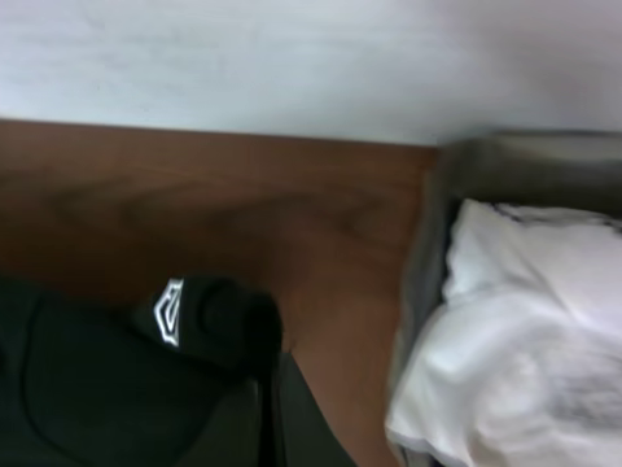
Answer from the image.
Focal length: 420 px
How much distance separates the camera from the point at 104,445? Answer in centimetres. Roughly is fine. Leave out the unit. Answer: 24
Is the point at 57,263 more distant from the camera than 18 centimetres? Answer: yes
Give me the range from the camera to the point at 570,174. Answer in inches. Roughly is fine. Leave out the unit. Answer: 14
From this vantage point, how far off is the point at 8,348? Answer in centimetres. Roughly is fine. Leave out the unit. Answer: 26
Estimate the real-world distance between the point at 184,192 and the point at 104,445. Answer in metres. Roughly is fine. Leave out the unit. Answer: 0.27
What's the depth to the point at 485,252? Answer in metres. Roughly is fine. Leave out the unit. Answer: 0.32
